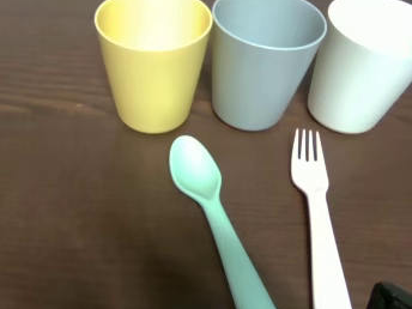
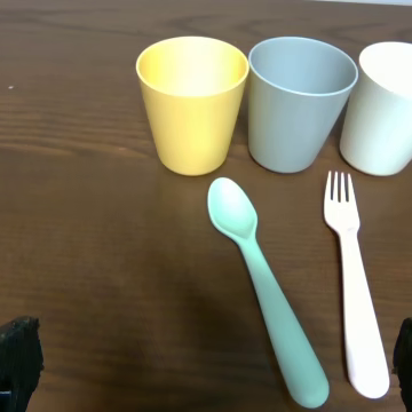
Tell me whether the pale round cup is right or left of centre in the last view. right
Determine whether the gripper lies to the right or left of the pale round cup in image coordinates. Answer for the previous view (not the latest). left
